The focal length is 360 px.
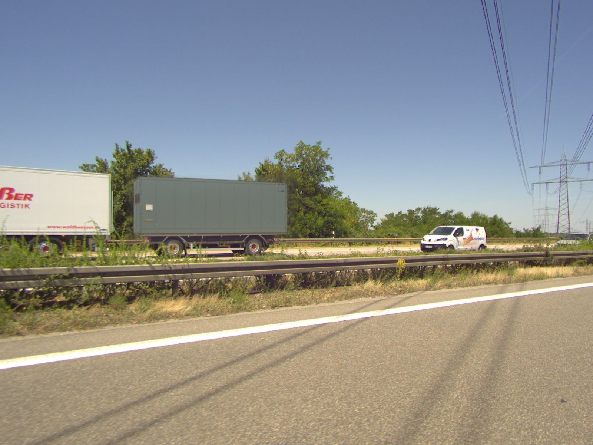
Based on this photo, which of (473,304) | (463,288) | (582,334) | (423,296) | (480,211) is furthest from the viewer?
(480,211)

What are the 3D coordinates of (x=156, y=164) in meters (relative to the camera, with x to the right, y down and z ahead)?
(-10.83, -4.33, 28.04)

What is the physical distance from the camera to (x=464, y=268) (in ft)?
37.2

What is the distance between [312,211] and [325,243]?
10.7 ft

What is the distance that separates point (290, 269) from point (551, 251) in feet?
40.1

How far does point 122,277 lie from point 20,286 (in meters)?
1.47

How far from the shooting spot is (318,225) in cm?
3575

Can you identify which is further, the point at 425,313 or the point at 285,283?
the point at 285,283

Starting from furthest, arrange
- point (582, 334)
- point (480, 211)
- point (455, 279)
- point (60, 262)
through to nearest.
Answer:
1. point (480, 211)
2. point (455, 279)
3. point (60, 262)
4. point (582, 334)

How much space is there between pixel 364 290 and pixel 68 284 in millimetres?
6081

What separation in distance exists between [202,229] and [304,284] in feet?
37.2

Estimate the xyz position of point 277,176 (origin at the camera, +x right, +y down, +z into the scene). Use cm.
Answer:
(-183, -425, 3493)

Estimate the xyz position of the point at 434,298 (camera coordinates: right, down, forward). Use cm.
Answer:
(295, 157, 786)

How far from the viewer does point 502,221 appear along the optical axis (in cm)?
5168

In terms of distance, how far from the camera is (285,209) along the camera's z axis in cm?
2147

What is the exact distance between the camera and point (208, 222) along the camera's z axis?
1916cm

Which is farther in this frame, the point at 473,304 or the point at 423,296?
the point at 423,296

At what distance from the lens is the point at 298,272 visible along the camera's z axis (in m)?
8.81

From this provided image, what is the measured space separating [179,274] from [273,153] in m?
27.8

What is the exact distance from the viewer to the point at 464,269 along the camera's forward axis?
1154 centimetres

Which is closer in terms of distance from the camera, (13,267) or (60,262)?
(13,267)

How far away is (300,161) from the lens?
127ft

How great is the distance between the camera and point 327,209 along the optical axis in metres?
37.3
